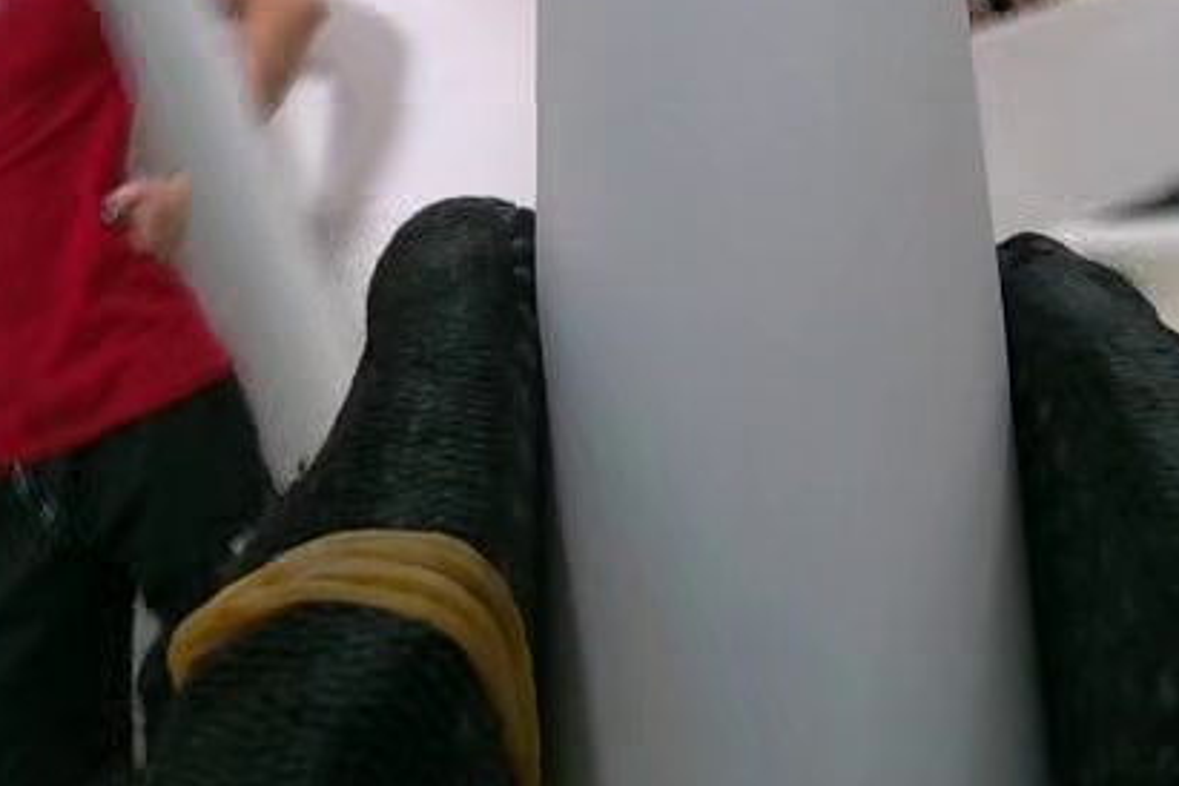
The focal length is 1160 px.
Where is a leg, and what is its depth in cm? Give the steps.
Position in the image: (767, 245)
Edges: (536, 253), (992, 232)
Span in the image = √((992 − 536)² + (253 − 232)²) = 456 px
Real span ≈ 3.2 cm
Depth = focal length × real span / span in the image = 1160 × 3.2 / 456 = 8.1 cm
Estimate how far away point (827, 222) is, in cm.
7.5
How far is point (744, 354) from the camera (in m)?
0.07
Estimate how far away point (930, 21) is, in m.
0.08
